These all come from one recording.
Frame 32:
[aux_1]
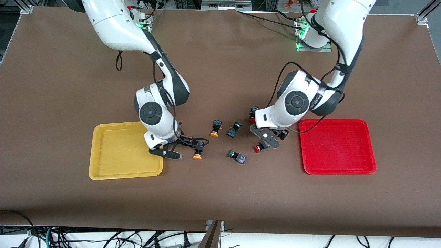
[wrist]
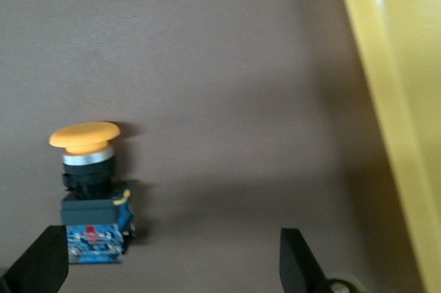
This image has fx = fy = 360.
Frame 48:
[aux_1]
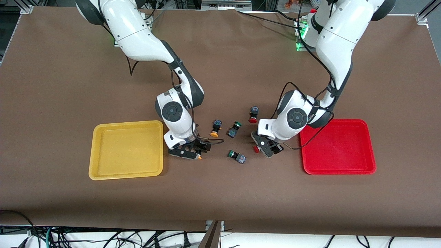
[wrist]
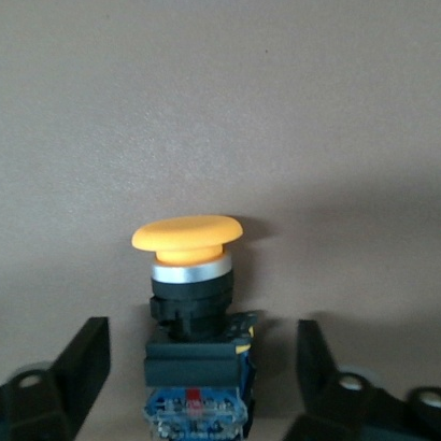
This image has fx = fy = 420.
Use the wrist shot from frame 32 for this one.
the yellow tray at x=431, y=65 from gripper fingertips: 17 centimeters.
